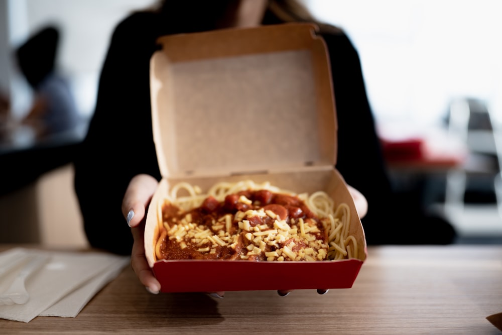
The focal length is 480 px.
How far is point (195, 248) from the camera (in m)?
0.295
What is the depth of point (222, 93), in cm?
37.7
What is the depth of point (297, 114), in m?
0.373
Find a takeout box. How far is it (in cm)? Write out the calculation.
Position in the image: (247, 140)
Edges: (235, 29), (261, 289)
Span in the image = sqrt((261 - 235)^2 + (289 - 29)^2) = 261 px
True span ≈ 20.0 cm
Depth = focal length * true span / span in the image = 480 * 20.0 / 261 = 36.8 cm
